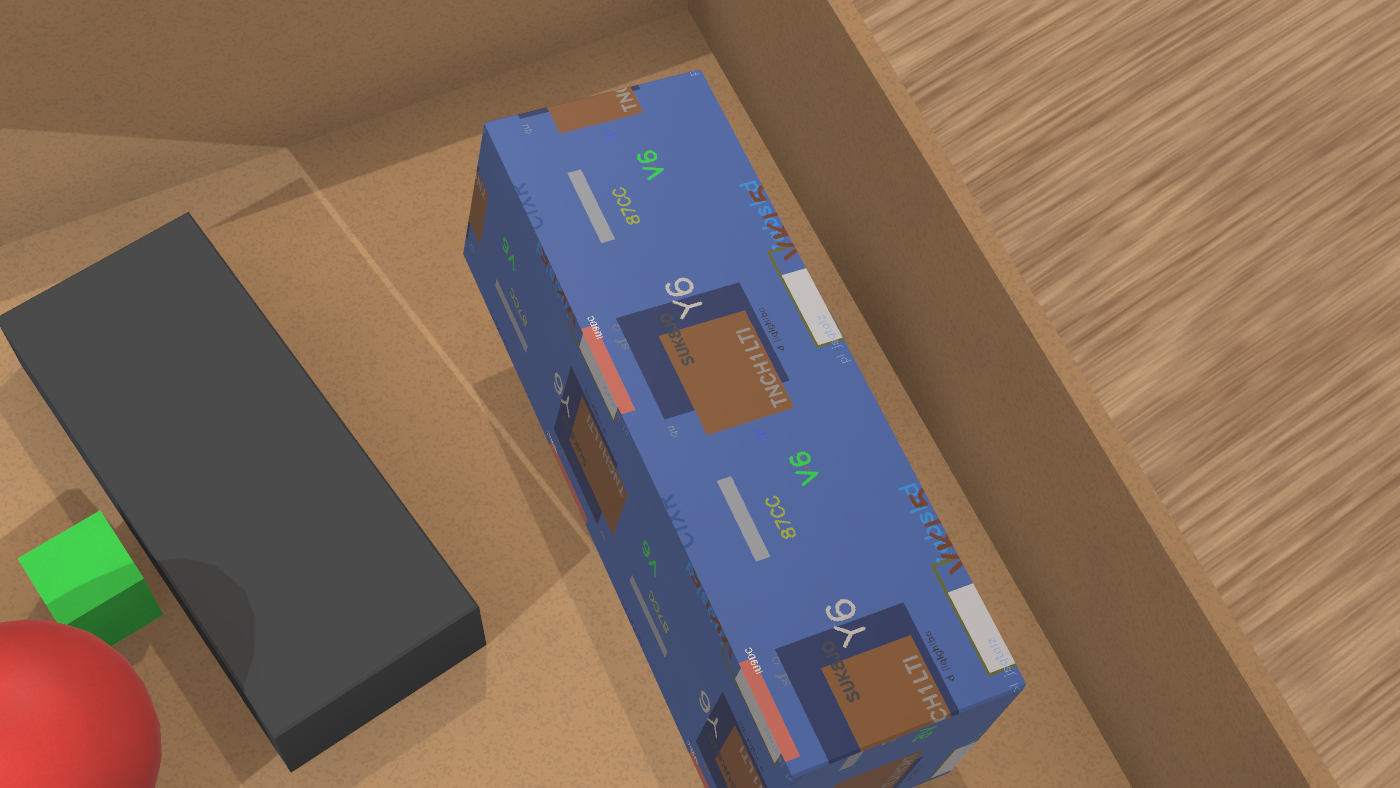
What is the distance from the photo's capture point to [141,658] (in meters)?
0.649

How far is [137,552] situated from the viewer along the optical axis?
66.6cm

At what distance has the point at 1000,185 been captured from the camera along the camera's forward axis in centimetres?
74.6

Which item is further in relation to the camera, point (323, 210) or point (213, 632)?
point (323, 210)

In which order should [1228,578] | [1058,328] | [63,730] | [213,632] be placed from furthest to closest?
[1058,328], [1228,578], [213,632], [63,730]

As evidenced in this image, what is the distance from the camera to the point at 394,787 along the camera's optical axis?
2.066 feet

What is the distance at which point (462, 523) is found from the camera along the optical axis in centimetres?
67.3

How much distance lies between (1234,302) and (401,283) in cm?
29.2

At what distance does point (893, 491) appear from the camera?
1.864 ft

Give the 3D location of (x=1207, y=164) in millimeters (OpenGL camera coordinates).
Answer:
(185, 84, -752)

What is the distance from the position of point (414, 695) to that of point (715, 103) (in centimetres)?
20.6

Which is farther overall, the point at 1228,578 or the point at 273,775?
the point at 1228,578

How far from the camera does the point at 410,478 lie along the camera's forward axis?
0.681 metres

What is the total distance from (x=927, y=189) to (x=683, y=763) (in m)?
0.191

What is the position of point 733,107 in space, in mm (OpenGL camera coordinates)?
(12, 105, -757)

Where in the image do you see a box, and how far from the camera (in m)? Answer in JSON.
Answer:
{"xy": [244, 489], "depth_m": 0.642}

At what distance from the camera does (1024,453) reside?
2.019 ft

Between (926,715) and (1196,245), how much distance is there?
0.268 meters
